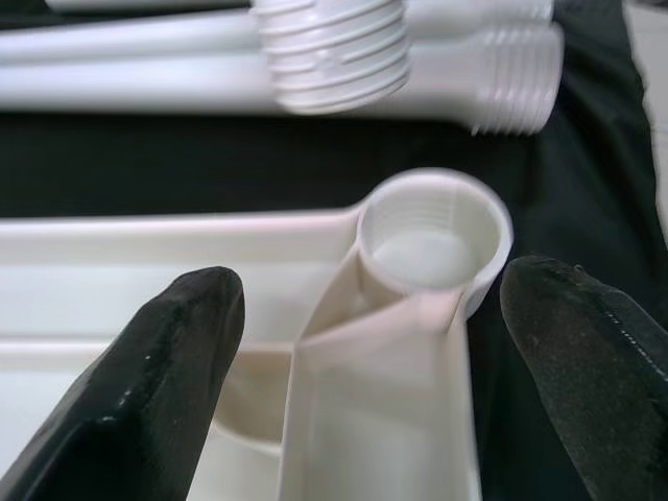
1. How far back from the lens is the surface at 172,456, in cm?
6.6 cm.
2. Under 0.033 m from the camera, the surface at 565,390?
No.
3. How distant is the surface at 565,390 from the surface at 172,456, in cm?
6.9 cm.
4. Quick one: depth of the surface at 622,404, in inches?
2.5 in.
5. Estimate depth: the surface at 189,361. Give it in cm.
7.1 cm.
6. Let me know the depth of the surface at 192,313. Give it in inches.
2.9 in.
